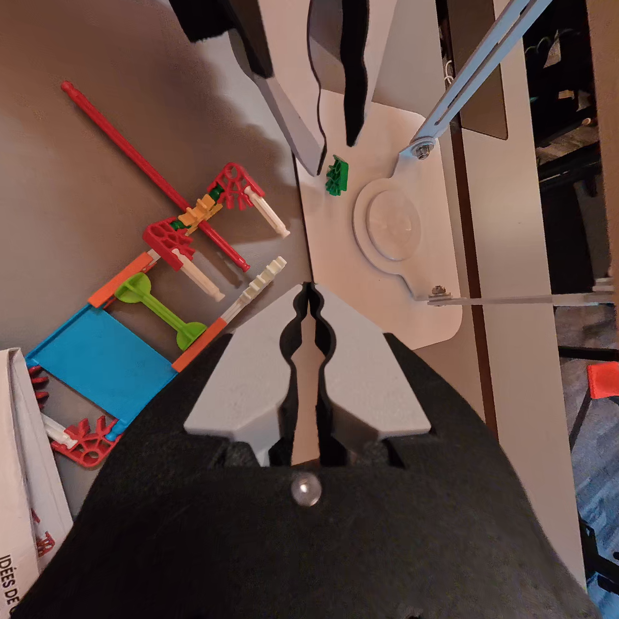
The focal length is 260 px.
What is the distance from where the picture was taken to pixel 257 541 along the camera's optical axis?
43mm

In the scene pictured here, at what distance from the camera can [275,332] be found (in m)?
0.10

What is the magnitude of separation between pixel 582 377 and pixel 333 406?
124.29 inches

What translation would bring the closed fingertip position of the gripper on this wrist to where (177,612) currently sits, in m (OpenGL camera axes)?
(-0.019, -0.057, 0.116)

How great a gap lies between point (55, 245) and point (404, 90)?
31.5cm

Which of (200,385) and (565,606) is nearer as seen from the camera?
(565,606)

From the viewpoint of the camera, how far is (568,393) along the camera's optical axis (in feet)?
6.76

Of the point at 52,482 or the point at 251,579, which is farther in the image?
the point at 52,482

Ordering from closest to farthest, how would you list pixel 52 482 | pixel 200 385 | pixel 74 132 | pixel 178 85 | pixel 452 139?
pixel 200 385
pixel 52 482
pixel 74 132
pixel 178 85
pixel 452 139

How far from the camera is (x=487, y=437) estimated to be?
62mm

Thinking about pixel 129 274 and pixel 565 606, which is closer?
pixel 565 606

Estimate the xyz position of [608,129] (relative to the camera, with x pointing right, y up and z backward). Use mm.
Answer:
(99, 60, -86)

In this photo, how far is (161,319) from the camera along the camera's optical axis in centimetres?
15.8

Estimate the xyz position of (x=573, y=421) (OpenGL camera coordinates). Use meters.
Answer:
(2.127, -0.902, -2.091)

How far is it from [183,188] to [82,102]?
0.06 m

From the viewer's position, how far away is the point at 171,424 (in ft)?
0.21

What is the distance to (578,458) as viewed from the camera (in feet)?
7.04

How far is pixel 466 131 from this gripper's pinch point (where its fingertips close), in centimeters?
29.6

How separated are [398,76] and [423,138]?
88 millimetres

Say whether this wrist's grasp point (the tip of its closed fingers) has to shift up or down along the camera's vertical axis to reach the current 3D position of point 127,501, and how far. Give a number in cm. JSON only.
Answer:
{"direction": "down", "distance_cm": 5.2}

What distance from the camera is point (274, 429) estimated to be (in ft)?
0.23

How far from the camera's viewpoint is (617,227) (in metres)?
0.09

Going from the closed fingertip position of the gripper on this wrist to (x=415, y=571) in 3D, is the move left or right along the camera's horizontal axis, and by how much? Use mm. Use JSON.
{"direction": "right", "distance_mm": 16}

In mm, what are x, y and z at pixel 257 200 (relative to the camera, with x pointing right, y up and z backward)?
(-29, 60, -144)

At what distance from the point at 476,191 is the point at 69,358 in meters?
0.39

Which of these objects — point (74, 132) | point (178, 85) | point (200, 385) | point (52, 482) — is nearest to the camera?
point (200, 385)

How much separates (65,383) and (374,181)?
0.25 metres
